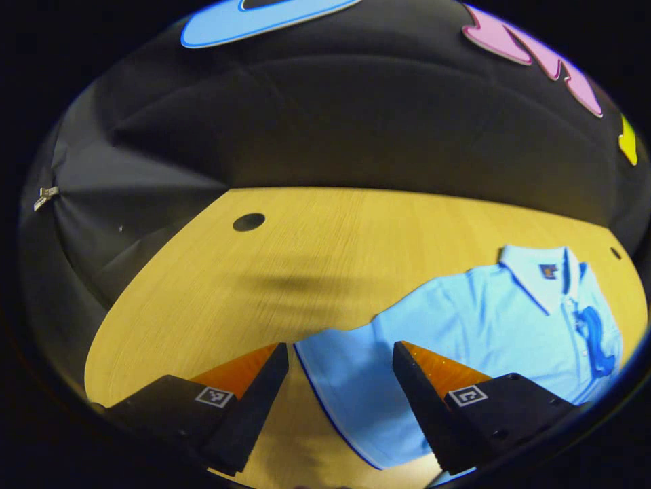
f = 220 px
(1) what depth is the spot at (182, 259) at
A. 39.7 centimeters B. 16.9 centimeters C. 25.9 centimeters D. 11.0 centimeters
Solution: C
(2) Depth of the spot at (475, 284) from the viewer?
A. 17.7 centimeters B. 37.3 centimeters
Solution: A
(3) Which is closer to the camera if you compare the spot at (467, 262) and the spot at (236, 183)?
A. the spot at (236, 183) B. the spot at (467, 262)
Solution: B
